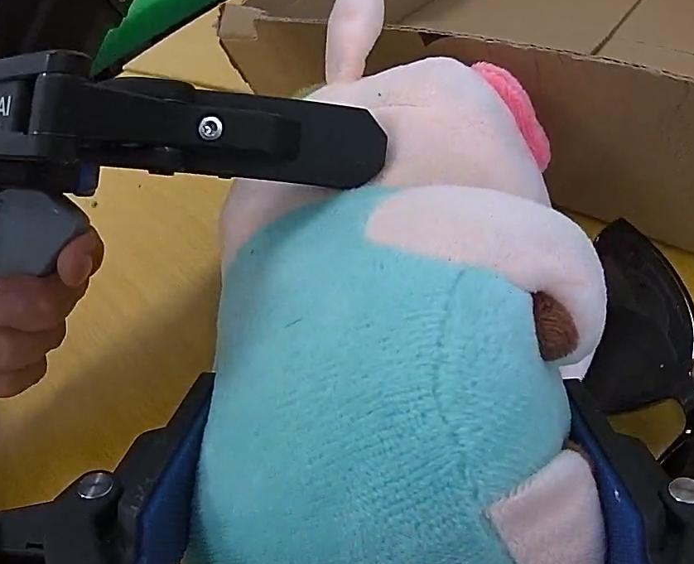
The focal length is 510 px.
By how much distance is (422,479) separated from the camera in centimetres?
7.3

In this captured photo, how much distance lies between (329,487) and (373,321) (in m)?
0.028

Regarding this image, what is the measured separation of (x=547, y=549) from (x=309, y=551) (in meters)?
0.039

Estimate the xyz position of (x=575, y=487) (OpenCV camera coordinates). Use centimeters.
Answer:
(3.8, 3.5, 7.5)

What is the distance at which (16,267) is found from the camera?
5.33 inches

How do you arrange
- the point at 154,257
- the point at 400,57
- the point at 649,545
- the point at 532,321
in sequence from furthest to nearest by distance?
the point at 154,257 → the point at 400,57 → the point at 532,321 → the point at 649,545

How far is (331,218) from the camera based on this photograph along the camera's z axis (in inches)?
3.85

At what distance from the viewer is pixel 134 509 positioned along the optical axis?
7.2 cm

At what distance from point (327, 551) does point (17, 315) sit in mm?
127

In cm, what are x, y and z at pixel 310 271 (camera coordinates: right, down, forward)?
(-0.7, -0.2, 9.2)

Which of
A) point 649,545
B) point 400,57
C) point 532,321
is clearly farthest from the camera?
point 400,57

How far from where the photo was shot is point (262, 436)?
8.3 centimetres

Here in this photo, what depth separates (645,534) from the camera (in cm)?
6.2

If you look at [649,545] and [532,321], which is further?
[532,321]

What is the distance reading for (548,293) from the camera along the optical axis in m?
0.087

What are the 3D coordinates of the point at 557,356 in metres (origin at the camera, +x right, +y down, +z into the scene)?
(0.039, 0.014, 0.089)

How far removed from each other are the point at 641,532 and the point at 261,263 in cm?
8.5

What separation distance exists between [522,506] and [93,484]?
0.071 metres

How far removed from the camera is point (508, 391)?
0.255 ft

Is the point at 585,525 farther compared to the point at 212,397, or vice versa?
the point at 212,397

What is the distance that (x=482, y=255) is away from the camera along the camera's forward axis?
8.6 cm

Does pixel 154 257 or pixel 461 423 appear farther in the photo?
pixel 154 257
